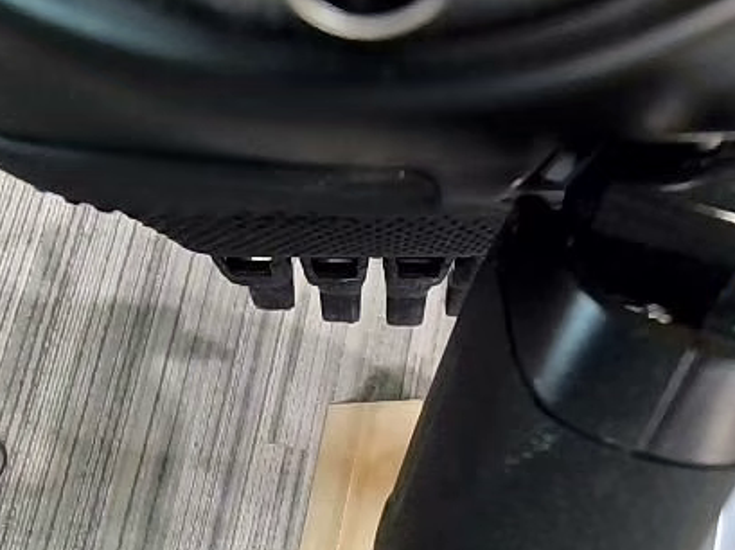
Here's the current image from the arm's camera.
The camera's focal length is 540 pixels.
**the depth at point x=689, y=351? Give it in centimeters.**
Looks like 6.0cm.

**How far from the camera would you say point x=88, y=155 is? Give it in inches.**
Depth: 2.5in.

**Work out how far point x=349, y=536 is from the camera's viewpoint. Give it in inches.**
I'd say 21.2in.

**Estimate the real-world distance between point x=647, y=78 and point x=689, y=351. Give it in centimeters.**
Around 2.9cm.

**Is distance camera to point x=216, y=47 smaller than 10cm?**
Yep

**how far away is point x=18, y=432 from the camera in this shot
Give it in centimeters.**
Approximately 47.8cm.

